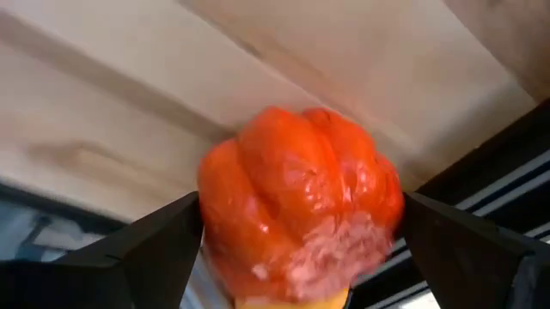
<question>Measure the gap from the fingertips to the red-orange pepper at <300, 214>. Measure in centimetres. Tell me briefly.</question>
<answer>Measured from the fingertips, the red-orange pepper at <300, 214> is 3cm away.</answer>
